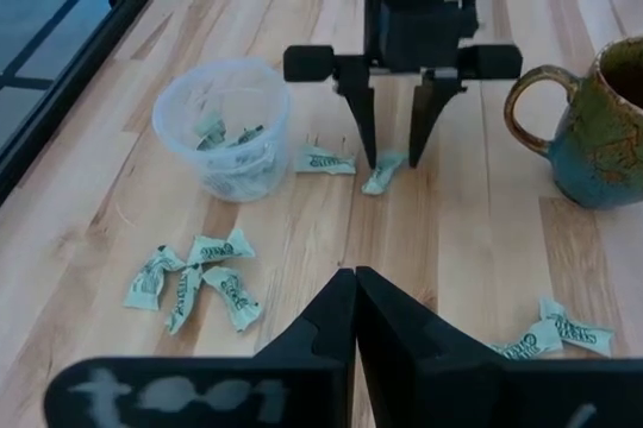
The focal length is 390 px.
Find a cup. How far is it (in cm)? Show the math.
Position in the image: (233, 89)
Opposite edges: (220, 62), (220, 197)
Size in the image = 197 - 62 = 135 px
Real size ≈ 11.4 cm
Depth = focal length · real size / size in the image = 390 · 11.4 / 135 = 32.9 cm
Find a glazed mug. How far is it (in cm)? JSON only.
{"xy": [623, 150], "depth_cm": 26.1}
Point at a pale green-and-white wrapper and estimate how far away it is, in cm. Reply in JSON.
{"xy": [588, 337], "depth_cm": 26.8}
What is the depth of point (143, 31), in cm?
49.7
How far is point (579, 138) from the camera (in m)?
0.288
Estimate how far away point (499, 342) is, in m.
0.276
